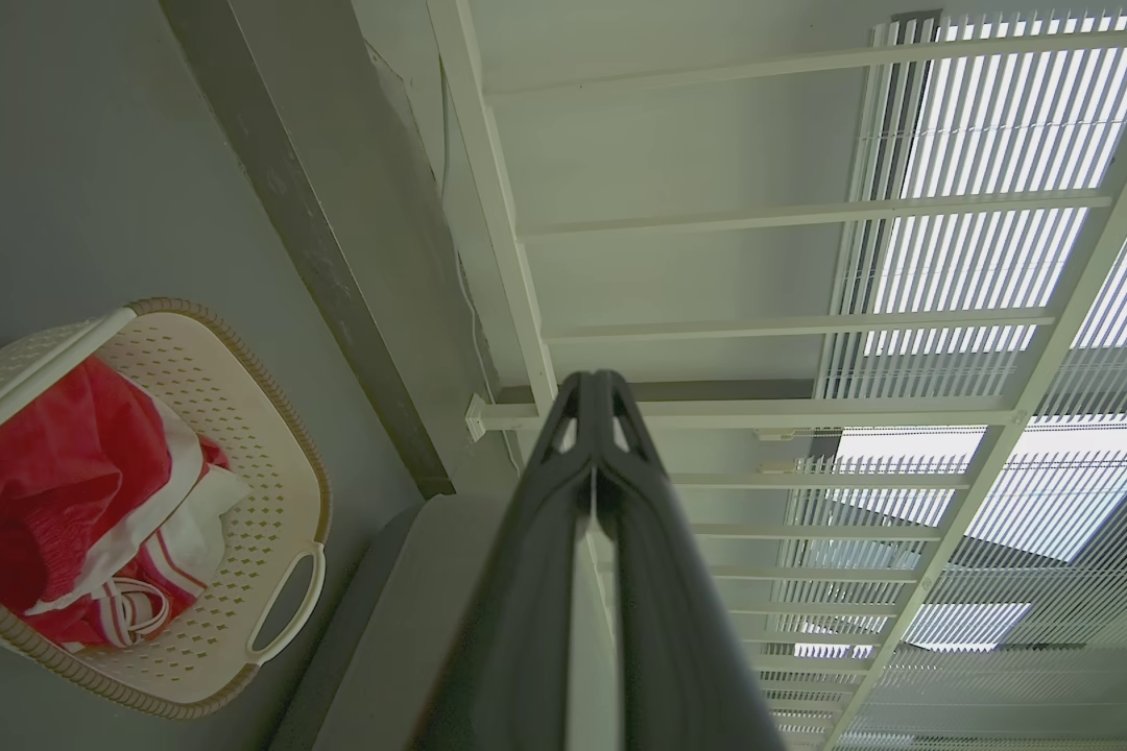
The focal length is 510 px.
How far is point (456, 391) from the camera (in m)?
0.981
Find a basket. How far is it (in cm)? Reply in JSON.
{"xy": [253, 438], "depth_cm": 48.6}
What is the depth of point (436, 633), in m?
0.596
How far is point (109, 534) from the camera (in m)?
0.373
